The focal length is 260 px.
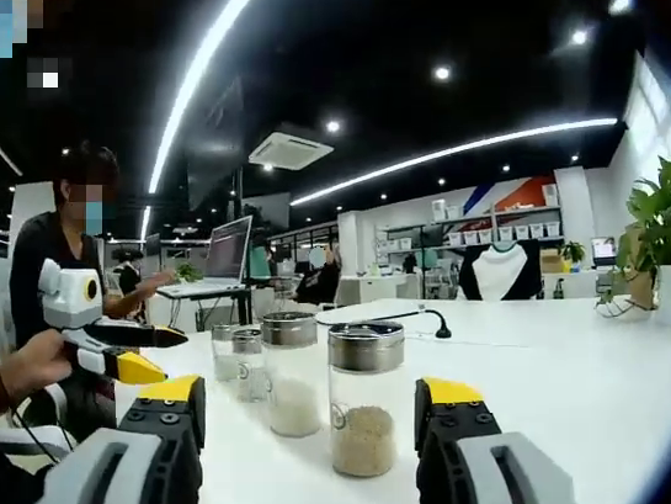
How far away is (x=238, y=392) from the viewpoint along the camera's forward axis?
0.304 metres

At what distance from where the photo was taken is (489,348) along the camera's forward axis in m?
0.412

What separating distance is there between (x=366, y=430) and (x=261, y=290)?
210.3cm

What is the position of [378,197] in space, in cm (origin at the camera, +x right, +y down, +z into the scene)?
(103.4, -128.8, 604.6)

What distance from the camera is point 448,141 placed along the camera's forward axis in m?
3.733

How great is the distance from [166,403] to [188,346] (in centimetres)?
52.0

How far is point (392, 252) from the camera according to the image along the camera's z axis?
5934 mm

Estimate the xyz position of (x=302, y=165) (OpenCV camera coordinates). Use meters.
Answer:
(-0.494, -1.338, 3.847)

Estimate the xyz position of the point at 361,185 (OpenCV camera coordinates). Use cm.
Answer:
(59.0, -148.2, 566.1)

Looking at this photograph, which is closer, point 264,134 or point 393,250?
point 264,134

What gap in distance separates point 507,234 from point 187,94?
5.162 m

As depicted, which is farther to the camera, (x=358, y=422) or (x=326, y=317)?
(x=326, y=317)

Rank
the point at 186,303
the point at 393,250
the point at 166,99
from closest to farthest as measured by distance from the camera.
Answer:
the point at 186,303
the point at 166,99
the point at 393,250

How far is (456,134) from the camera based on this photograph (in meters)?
3.535

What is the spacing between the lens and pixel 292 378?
20.9 centimetres

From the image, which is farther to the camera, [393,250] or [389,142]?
[393,250]

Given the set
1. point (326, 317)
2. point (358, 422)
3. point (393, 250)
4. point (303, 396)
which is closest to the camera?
point (358, 422)

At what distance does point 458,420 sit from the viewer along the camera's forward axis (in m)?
0.065

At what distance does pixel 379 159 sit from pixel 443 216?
186.8 centimetres

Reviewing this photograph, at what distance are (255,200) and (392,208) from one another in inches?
172.50

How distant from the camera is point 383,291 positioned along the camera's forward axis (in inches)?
145.98

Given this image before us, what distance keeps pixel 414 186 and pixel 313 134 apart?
3.230 metres

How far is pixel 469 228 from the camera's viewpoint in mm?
4843
